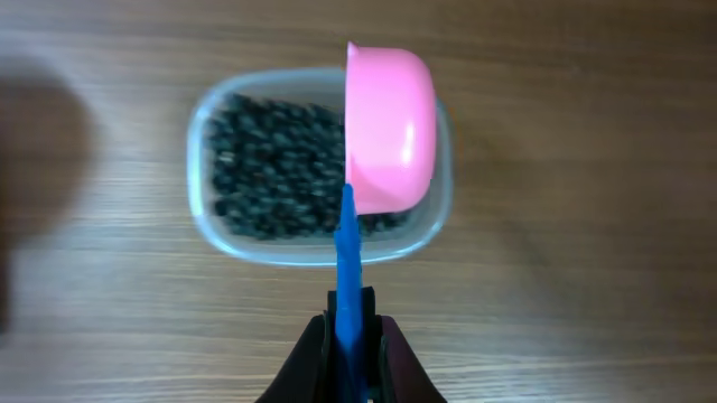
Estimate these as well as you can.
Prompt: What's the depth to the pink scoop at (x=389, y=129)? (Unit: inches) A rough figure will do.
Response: 5 in

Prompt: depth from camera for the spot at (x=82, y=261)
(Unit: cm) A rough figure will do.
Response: 28 cm

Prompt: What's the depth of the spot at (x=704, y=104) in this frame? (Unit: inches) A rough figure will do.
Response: 13 in

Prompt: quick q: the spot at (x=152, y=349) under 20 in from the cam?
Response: yes

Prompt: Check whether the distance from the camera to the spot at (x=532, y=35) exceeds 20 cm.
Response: yes

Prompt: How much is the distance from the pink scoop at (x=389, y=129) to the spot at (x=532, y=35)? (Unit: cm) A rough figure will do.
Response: 26 cm

